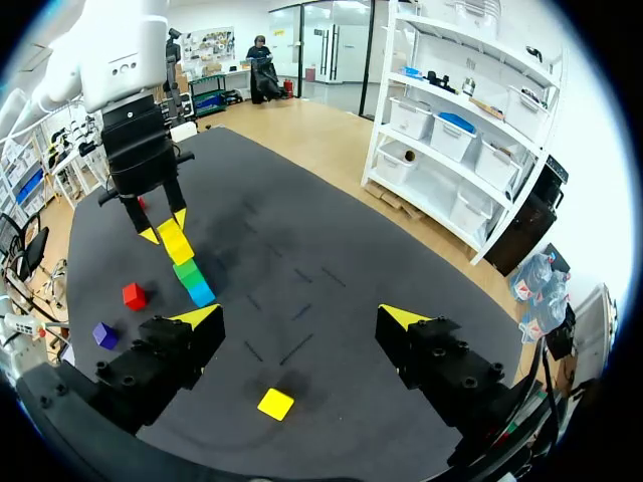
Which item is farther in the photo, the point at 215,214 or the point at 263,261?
the point at 215,214

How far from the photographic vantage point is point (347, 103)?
3124 millimetres

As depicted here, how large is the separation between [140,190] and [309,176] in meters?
0.386

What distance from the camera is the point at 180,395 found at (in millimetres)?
179

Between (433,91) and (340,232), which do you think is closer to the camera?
(340,232)

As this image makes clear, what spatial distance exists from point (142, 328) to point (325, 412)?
23.4cm

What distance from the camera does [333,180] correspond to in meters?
1.749

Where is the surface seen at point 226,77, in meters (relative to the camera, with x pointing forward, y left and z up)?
(3.014, 1.557, 2.981)

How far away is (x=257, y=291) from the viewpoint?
29.9 centimetres

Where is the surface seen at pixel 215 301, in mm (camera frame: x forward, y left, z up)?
(281, 136, -100)

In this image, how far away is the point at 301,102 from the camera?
332.1 centimetres

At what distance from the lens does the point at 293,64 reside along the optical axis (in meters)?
3.143

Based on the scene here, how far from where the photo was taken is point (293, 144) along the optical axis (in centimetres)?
216.3

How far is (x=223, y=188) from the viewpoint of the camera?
1.508ft

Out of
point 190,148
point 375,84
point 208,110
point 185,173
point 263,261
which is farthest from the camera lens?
point 208,110

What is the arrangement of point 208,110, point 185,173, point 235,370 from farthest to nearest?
point 208,110 → point 185,173 → point 235,370

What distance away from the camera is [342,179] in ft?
5.784

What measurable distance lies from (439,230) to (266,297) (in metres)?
1.535

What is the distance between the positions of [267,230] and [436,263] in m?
0.320

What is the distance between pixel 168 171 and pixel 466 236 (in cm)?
159.0

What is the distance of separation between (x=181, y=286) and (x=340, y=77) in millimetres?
4045

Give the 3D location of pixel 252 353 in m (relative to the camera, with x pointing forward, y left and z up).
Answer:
(0.236, 0.072, -0.155)

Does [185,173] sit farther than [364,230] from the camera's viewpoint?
Yes
